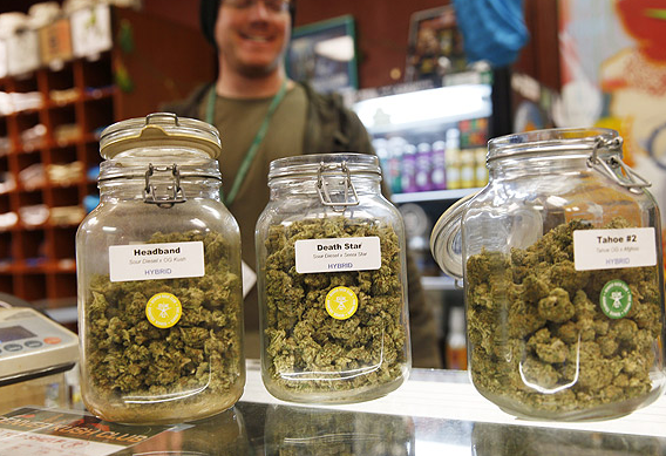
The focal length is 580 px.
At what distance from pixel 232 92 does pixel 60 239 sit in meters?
3.47

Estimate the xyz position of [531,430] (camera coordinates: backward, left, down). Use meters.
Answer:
(-0.63, -0.22, 0.22)

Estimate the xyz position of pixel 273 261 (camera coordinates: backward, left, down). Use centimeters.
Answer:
(-72, 7, 4)

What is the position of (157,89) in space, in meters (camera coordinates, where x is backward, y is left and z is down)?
(-4.06, 1.23, -0.97)

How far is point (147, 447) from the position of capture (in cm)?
64

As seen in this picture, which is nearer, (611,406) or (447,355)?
(611,406)

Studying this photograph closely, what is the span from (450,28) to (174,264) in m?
2.86

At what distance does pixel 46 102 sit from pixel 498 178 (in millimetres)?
4485

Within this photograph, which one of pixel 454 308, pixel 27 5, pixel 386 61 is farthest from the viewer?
pixel 27 5

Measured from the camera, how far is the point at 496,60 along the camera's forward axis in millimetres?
2379

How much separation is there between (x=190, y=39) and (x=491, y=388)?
165 inches

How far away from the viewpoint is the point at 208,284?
0.69 meters

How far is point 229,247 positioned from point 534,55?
2.75m

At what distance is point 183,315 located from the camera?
0.67 m

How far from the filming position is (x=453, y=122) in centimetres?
280

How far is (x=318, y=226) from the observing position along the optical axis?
701 mm

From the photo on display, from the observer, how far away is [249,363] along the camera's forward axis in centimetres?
100

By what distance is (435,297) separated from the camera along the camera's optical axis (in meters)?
2.66

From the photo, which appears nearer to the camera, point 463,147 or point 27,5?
point 463,147

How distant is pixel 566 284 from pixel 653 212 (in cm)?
15

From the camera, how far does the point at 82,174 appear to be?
167 inches

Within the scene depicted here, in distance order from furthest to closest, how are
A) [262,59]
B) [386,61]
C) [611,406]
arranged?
[386,61], [262,59], [611,406]

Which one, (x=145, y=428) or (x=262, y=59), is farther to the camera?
(x=262, y=59)
